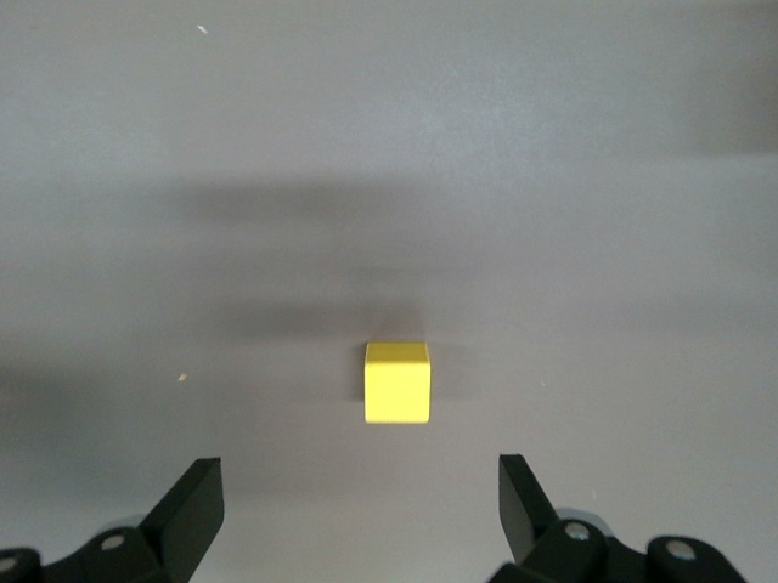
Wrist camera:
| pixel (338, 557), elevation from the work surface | 0.0 inches |
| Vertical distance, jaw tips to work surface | 8.8 inches |
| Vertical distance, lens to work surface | 14.4 inches |
